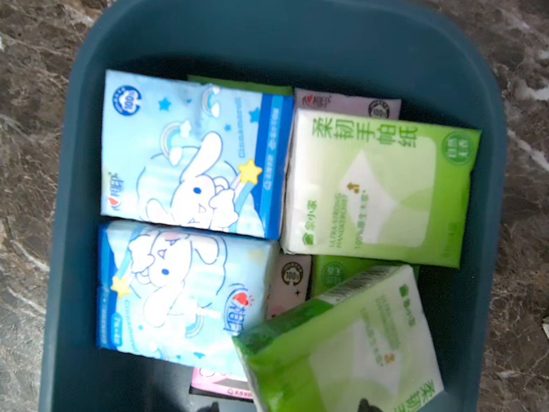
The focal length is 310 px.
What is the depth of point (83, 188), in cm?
11.9
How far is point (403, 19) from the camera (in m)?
0.12
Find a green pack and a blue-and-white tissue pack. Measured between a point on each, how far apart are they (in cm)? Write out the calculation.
Green pack: at (379, 175), depth ≈ 11.7 cm
Blue-and-white tissue pack: at (194, 142), depth ≈ 11.9 cm
Difference across the image ≈ 7.1 cm
Depth difference = 11.9 - 11.7 = 0.2 cm
Straight-line distance = √(difference across the image² + depth difference²) = √(7.1² + 0.2²) = 7.1 cm
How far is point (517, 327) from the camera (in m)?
0.19
